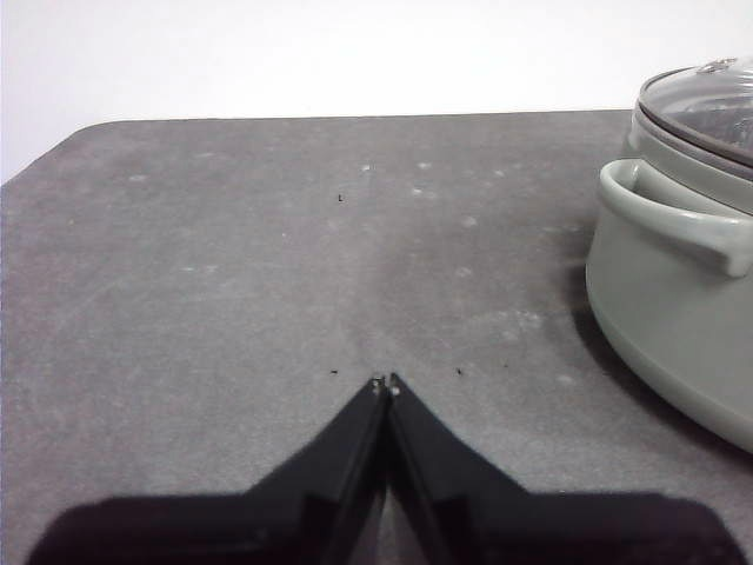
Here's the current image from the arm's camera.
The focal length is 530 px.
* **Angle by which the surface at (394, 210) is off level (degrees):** 0
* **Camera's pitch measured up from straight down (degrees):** 57
